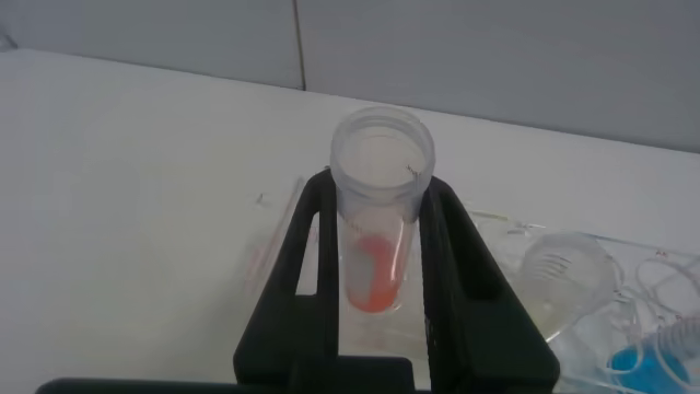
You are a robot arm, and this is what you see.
What's the depth to the surface at 257,92?
A. 23.8 centimetres B. 40.1 centimetres
Answer: B
the surface at 480,24 vs the surface at 467,94, which is further away
A. the surface at 480,24 B. the surface at 467,94
Answer: B
Roughly how far is the surface at 388,263 from the surface at 257,92 in the actual scene?
A. 93.6 centimetres B. 32.4 centimetres C. 55.0 centimetres D. 19.0 centimetres
Answer: B
distance camera the surface at 615,68
A. 64.6 centimetres B. 30.1 centimetres
Answer: B
What's the camera's distance to the surface at 388,263?
A. 13.8 centimetres B. 20.2 centimetres
Answer: A
Distance from the surface at 664,148 to the surface at 467,94?
A. 37.0 centimetres B. 19.7 centimetres
Answer: B
Can you tell how far the surface at 54,252 is from the camera?
A. 101.8 centimetres B. 53.6 centimetres C. 28.2 centimetres D. 193.5 centimetres
Answer: C
